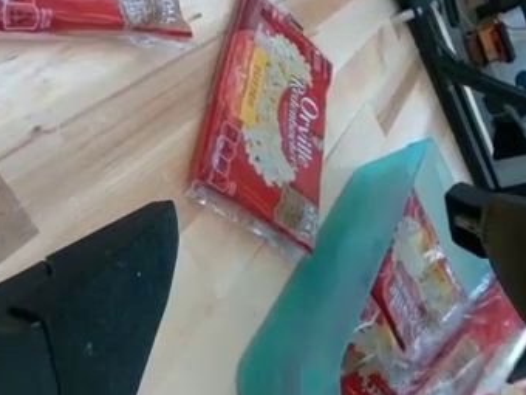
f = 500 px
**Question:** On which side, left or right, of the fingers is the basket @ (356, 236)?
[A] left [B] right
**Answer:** B

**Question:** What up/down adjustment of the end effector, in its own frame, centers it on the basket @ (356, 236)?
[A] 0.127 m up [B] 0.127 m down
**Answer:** B

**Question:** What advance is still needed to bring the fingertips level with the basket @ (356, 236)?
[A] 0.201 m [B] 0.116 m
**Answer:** A

